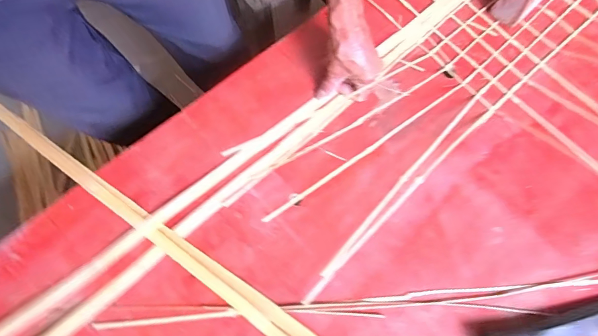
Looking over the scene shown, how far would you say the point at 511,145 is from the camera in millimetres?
568

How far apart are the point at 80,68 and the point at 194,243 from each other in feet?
0.93

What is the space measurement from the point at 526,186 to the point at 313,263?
0.34m

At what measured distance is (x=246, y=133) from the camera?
579 mm

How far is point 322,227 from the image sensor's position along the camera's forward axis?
0.54m

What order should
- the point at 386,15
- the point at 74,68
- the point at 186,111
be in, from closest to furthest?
1. the point at 74,68
2. the point at 186,111
3. the point at 386,15

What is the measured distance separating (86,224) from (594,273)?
714mm

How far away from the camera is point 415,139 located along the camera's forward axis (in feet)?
1.83

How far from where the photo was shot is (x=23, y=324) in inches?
19.25

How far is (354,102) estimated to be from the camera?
0.59 m

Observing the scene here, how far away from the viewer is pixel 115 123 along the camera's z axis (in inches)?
25.89

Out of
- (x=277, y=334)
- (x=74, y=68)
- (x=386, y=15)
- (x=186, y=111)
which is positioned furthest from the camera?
(x=386, y=15)

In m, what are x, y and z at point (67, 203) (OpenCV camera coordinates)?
(-0.327, 0.052, 0.542)

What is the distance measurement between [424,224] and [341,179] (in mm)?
138

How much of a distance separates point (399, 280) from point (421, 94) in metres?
0.30

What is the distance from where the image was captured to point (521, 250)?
50.5 centimetres

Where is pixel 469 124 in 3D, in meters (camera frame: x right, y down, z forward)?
(0.269, -0.068, 0.585)

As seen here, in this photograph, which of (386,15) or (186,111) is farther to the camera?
(386,15)

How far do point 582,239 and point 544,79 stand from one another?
10.25 inches

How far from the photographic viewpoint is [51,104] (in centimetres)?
54.0

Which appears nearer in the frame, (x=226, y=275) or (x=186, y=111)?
(x=226, y=275)

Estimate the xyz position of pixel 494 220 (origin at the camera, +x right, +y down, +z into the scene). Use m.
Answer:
(0.282, 0.077, 0.524)

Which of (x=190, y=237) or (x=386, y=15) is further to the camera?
(x=386, y=15)
